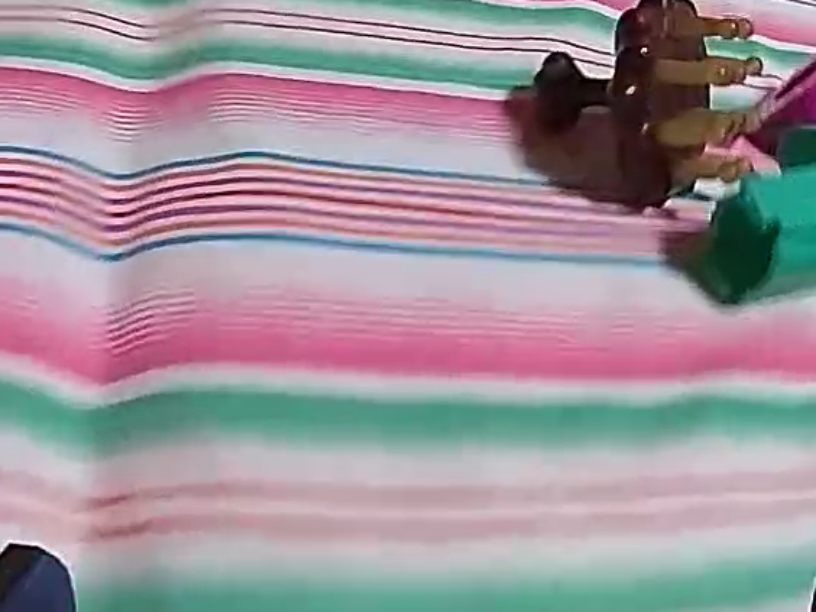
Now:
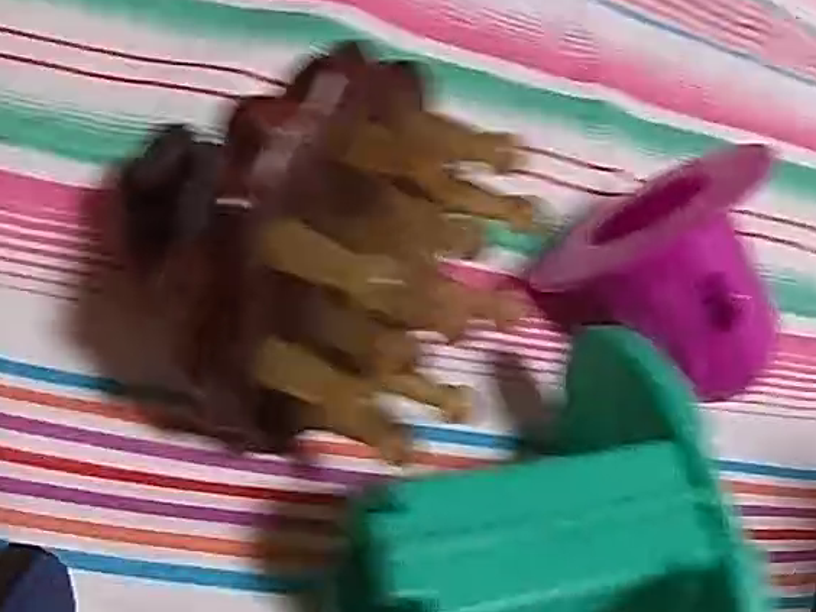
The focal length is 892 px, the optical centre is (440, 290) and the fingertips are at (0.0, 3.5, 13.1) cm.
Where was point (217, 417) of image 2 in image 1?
[630, 189]
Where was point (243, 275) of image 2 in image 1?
[654, 86]
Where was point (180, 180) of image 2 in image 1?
[568, 80]
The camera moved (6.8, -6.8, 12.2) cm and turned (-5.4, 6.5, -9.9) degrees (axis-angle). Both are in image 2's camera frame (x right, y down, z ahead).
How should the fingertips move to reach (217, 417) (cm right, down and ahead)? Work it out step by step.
Match in image 1: (630, 189)
Lens distortion: small
Corrected for the turn = (630, 189) rotated by (5.4, -6.5, 9.9) degrees = (550, 131)
Shift in x = 550 - 217 = 333 px
Pixels from centre = 550 - 440 = 110 px
Depth = (focal length * move right - pixels from centre * move ahead) / shift = (892 * 6.8 - 110 * 12.2) / 333 = (6065.6 - 1342) / 333 = 4723.6 / 333 = 14.2 cm
Right of the camera = (x - centre x) * depth / focal length = (217 - 440) * 14.2 / 892 = -3.5 cm
Down from the camera = (y - centre y) * depth / focal length = (417 - 290) * 14.2 / 892 = 2.0 cm
Offset = (right, down, depth) - fingertips = (-3.5, 2.0, 14.2) - (0.0, 3.5, 13.1) = (-3.5, -1.5, 1.1) cm
Between the fingers? no
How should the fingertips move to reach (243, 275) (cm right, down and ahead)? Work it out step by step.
Match in image 1: (654, 86)
Lens distortion: small
Corrected for the turn = (654, 86) rotated by (5.4, -6.5, 9.9) degrees = (593, 33)
Shift in x = 593 - 243 = 350 px
Pixels from centre = 593 - 440 = 153 px
Depth = (focal length * move right - pixels from centre * move ahead) / shift = (892 * 6.8 - 153 * 12.2) / 350 = (6065.6 - 1866.6) / 350 = 4199 / 350 = 12.0 cm
Right of the camera = (x - centre x) * depth / focal length = (243 - 440) * 12.0 / 892 = -2.7 cm
Down from the camera = (y - centre y) * depth / focal length = (275 - 290) * 12.0 / 892 = -0.2 cm
Offset = (right, down, depth) - fingertips = (-2.7, -0.2, 12.0) - (0.0, 3.5, 13.1) = (-2.7, -3.7, -1.1) cm
Between the fingers? no
